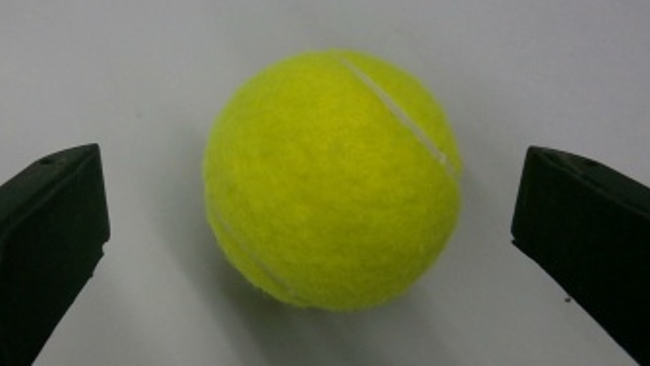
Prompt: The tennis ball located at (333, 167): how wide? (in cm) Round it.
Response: 6 centimetres

